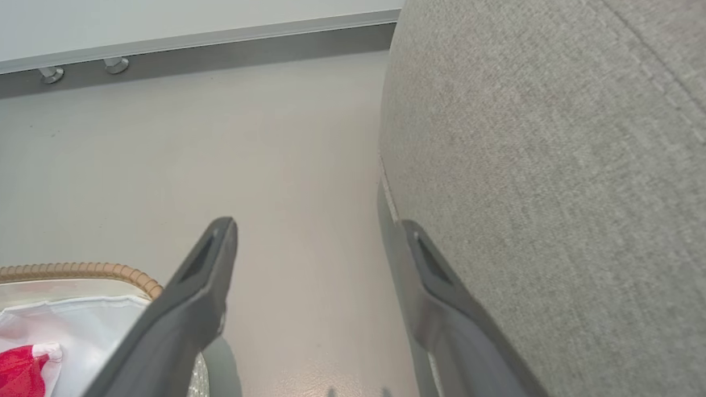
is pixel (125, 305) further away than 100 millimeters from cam Yes.
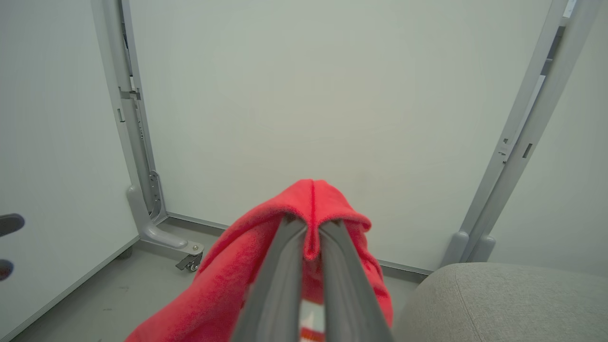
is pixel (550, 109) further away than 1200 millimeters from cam No.
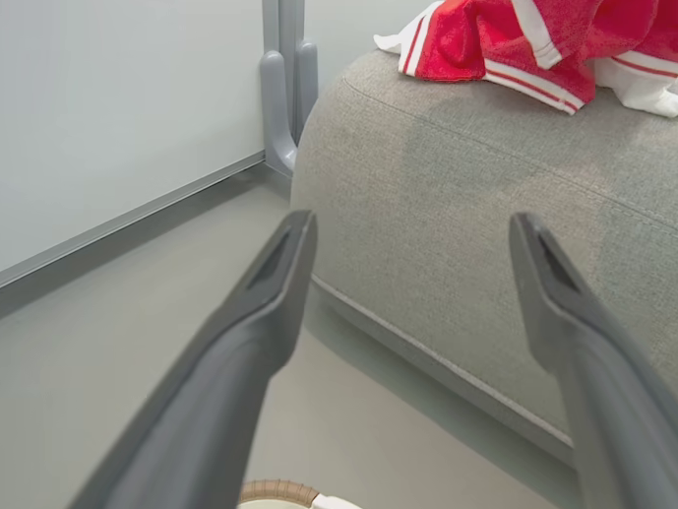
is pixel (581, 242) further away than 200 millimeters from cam Yes.
